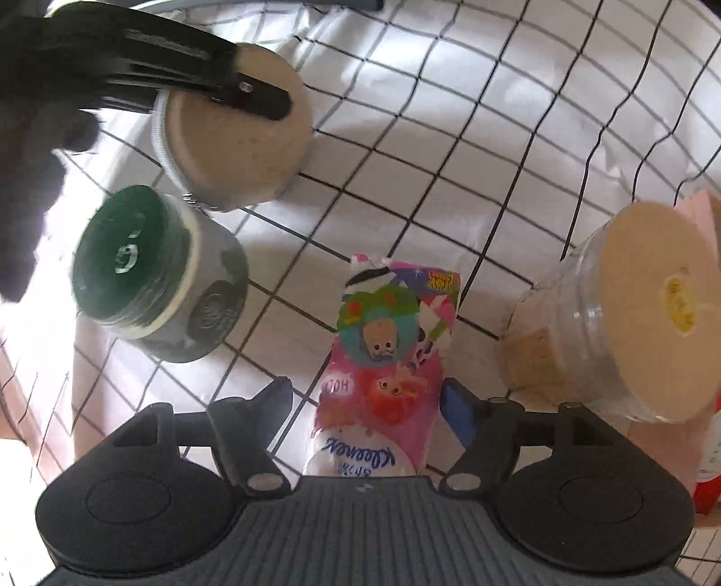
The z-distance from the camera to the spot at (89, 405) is 0.16 m.
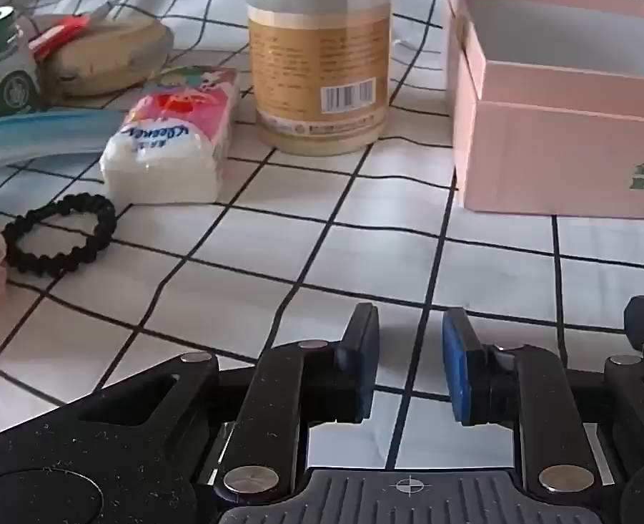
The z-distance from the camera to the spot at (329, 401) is 0.09 m.
